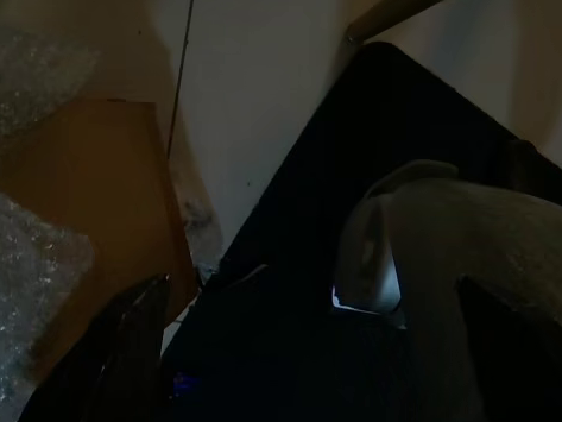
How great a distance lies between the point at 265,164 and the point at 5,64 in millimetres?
311

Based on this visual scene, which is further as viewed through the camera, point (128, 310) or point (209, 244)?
point (209, 244)

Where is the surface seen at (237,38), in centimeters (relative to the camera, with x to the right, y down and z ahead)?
(-4.9, -19.2, 53.8)

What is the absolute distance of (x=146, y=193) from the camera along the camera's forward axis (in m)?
0.421

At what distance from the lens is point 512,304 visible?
0.091m

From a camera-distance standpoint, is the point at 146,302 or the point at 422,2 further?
the point at 422,2

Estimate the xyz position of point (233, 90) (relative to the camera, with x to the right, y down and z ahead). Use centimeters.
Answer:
(-5.4, -13.6, 54.6)

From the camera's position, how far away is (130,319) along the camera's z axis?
0.086m

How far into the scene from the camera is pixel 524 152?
59.7cm

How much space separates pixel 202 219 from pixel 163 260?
5.60 inches

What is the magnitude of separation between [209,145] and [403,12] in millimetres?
247

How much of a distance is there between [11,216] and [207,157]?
356 millimetres

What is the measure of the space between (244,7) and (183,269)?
0.297m

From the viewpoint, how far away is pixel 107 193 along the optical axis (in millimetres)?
368

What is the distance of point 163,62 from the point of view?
0.529 metres

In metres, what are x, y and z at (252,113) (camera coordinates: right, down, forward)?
(-0.033, -0.112, 0.553)

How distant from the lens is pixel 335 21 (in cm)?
55.0

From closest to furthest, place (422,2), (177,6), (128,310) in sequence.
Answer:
1. (128,310)
2. (422,2)
3. (177,6)

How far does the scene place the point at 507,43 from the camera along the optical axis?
58.4 cm

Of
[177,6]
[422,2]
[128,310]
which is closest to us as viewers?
[128,310]

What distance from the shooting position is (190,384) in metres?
0.605

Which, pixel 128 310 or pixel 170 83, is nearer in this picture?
pixel 128 310

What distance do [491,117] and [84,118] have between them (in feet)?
1.558
